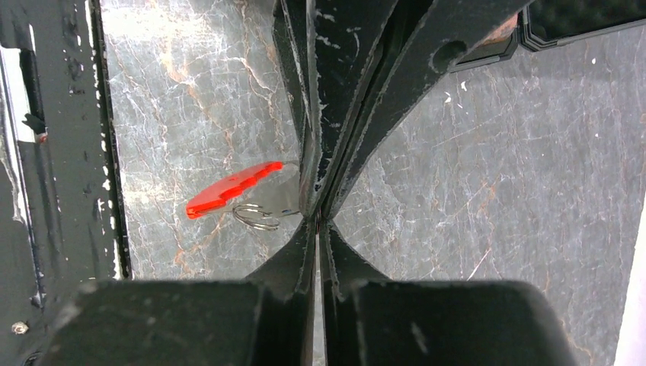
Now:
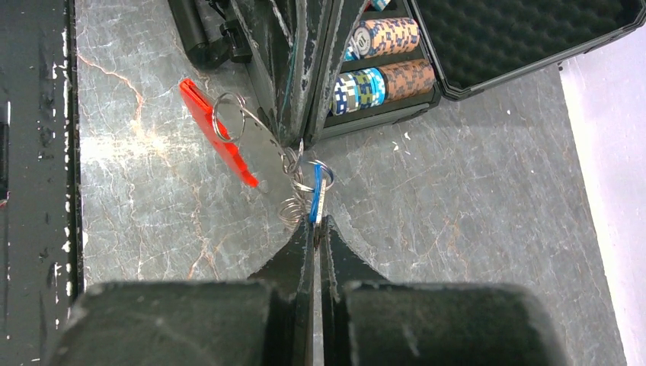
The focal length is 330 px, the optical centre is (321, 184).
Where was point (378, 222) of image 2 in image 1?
[413, 179]
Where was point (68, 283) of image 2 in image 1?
[112, 218]
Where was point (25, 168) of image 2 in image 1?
[58, 104]
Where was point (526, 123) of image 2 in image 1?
[609, 77]
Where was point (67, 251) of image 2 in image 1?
[107, 189]
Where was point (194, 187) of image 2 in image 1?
[227, 133]
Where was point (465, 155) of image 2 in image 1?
[525, 112]
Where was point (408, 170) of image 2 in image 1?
[456, 126]
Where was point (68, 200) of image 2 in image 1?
[103, 139]
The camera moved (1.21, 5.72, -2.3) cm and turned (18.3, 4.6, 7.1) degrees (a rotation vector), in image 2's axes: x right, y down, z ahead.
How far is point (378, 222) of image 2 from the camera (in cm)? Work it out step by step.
Match in image 1: (413, 179)
Lens distortion: small
Without the rotation = (413, 179) rotated by (-18.3, -4.6, -7.1) degrees = (393, 276)
Shift in y = 276 − 222 = 54 px
Pixels from centre = 276 − 184 = 92 px
Depth = (focal length × move down − pixels from centre × move ahead) / shift = (330 × 5.72 − 92 × (-2.3)) / 54 = (1887.6 − (-211.6)) / 54 = 2099.2 / 54 = 38.9 cm
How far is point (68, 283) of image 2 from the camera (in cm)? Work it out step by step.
Match in image 1: (112, 218)
Lens distortion: small
Without the rotation = (112, 218) rotated by (-18.3, -4.6, -7.1) degrees = (61, 371)
Shift in y = 371 − 283 = 88 px
Pixels from centre = 371 − 184 = 187 px
Depth = (focal length × move down − pixels from centre × move ahead) / shift = (330 × 5.72 − 187 × (-2.3)) / 88 = (1887.6 − (-430.1)) / 88 = 2317.7 / 88 = 26.3 cm
